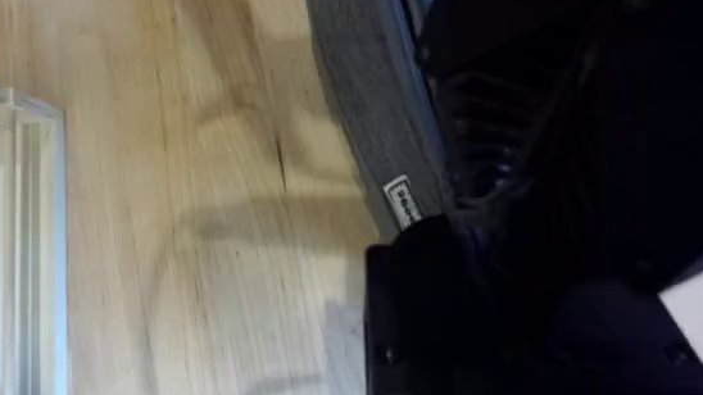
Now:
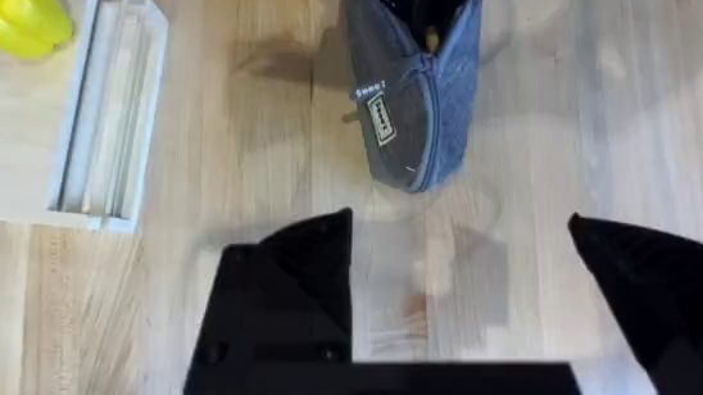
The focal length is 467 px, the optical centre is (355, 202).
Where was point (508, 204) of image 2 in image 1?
hidden
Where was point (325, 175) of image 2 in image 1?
[325, 291]
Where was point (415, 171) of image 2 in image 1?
hidden
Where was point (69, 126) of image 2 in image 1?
out of view
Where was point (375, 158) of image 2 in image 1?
hidden
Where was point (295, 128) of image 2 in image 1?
[270, 230]
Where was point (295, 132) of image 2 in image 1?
[271, 236]
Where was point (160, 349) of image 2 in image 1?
out of view
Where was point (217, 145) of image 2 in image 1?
[163, 275]
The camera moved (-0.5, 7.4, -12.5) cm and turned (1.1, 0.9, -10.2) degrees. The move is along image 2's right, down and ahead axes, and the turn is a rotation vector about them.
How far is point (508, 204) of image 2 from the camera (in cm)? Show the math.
Same point in image 1: hidden, so can't triangulate
Depth by eye ≈ 38.6 cm
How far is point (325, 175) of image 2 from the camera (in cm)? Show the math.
Same point in image 1: (325, 291)
Lens distortion: small
Corrected for the turn = (325, 291) rotated by (-1.1, -0.9, 10.2) degrees = (301, 293)
Shift in y = 293 − 175 = 118 px
Pixels from centre = 293 − 202 = 91 px
Depth = (focal length × move down − pixels from centre × move ahead) / shift = (467 × 7.4 − 91 × (-12.5)) / 118 = (3455.8 − (-1137.5)) / 118 = 4593.3 / 118 = 38.9 cm
